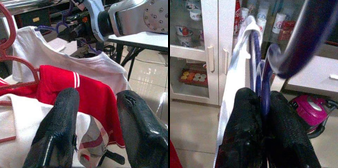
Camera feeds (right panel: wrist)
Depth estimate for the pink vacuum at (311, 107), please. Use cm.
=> About 85 cm.
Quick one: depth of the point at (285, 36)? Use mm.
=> 608 mm.
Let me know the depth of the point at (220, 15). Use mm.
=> Roughly 492 mm.
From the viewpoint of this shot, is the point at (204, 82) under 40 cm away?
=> no
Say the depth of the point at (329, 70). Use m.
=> Close to 0.63 m.
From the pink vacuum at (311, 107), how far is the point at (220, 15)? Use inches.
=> About 28 in.
